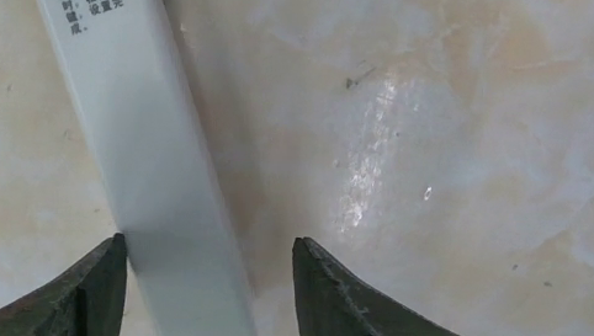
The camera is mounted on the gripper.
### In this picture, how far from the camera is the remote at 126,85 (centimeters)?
The camera is 13 centimeters from the remote at 126,85.

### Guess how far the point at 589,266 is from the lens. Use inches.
About 7 inches from the camera.

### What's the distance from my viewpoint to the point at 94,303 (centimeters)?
It's about 10 centimeters away.

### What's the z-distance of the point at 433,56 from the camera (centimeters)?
The camera is 16 centimeters from the point at 433,56.

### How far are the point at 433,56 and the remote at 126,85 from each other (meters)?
That's roughly 0.09 meters.

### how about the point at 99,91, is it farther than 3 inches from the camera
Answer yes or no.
yes

